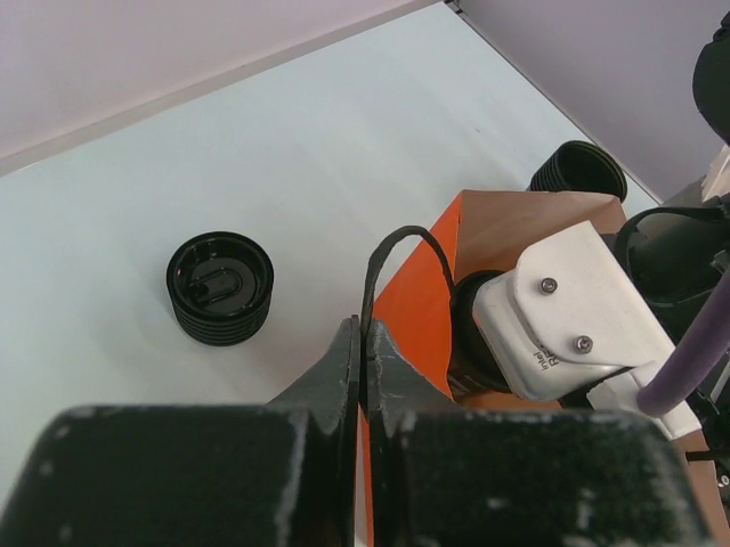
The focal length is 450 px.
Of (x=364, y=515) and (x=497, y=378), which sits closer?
(x=364, y=515)

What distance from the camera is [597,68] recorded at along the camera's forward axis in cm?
73.2

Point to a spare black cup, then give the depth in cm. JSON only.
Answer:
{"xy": [220, 287], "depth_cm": 40.2}

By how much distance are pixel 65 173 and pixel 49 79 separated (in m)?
0.092

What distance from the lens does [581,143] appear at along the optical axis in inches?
19.41

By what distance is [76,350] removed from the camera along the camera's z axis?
1.318 feet

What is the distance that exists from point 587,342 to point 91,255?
0.461m

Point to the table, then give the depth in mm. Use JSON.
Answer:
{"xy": [342, 137], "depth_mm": 588}

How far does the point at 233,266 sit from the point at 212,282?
25 mm

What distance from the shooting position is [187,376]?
41.7 centimetres

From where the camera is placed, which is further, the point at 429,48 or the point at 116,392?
the point at 429,48

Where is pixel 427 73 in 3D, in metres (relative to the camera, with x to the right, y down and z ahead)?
(0.090, -0.314, 0.684)

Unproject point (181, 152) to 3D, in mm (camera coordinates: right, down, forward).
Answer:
(-217, -145, 515)

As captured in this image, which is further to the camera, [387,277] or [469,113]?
[469,113]

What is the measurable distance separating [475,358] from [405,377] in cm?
21.3

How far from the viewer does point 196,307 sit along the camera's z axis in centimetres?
37.9

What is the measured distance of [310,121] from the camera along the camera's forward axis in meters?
0.585

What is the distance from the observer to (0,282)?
1.342 ft

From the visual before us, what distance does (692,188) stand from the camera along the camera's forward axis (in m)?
0.506

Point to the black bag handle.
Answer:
[399, 233]
